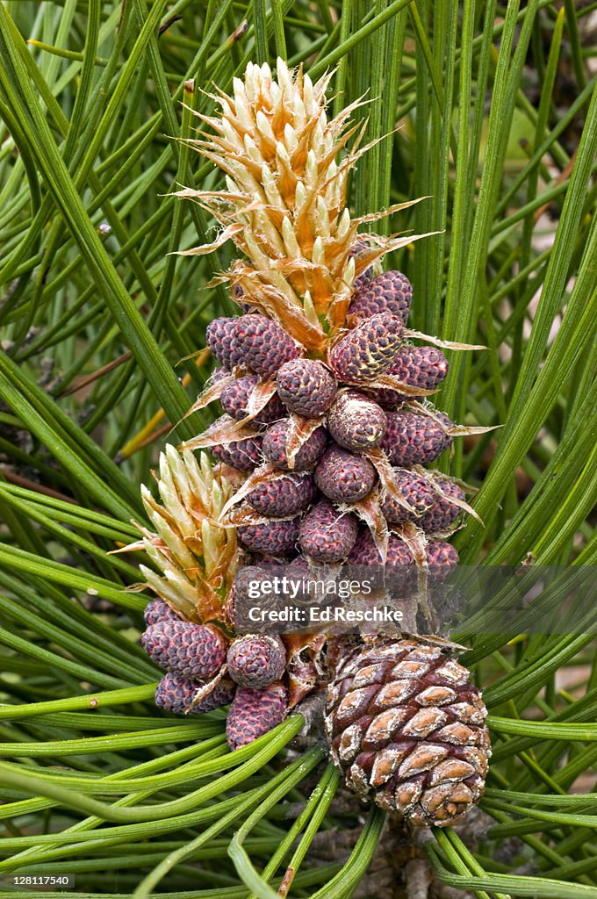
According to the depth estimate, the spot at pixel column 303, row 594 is 12.8 inches from the camera.
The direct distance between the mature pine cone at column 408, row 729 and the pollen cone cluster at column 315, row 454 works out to 2.6 inches.
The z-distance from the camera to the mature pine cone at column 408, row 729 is 12.3 inches.
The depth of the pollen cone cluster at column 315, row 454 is 12.5 inches.
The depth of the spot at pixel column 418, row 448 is 12.6 inches.
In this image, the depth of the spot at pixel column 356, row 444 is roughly 12.2 inches.
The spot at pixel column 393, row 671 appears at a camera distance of 12.5 inches.
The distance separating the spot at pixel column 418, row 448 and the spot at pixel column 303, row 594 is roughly 1.7 inches.
